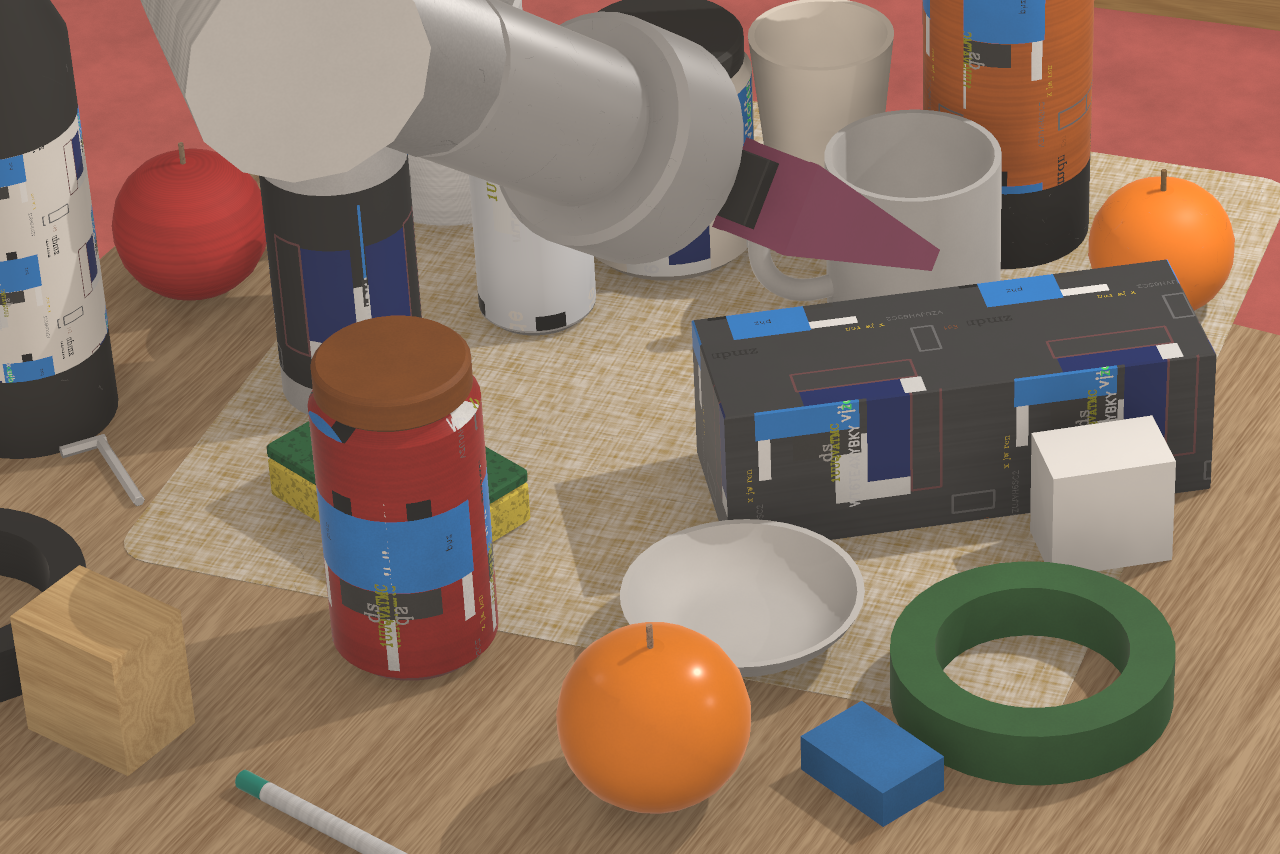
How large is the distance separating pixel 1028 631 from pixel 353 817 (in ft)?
0.931

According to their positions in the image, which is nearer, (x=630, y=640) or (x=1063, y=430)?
(x=630, y=640)

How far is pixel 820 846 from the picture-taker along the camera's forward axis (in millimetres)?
1569

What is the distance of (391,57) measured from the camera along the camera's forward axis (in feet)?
3.582

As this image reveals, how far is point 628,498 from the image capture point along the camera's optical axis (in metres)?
1.757

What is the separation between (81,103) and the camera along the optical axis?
331.3 cm

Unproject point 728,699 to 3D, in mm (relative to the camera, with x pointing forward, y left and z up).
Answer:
(1560, -33, -102)

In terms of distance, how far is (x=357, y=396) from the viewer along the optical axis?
158.4cm

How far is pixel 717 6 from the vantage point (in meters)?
1.878

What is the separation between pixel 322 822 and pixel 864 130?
447 mm

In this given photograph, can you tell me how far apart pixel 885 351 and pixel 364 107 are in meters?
0.645

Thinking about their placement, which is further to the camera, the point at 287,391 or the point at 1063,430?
the point at 287,391

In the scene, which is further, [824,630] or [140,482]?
[140,482]

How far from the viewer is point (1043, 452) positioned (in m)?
1.686

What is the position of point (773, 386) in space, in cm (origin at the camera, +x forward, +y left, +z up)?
(169.9, -5.5, 1.7)

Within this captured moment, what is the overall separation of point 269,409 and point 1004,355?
333 mm

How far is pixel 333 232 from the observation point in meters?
1.757

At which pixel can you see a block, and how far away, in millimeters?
(103, 669), 1594 millimeters
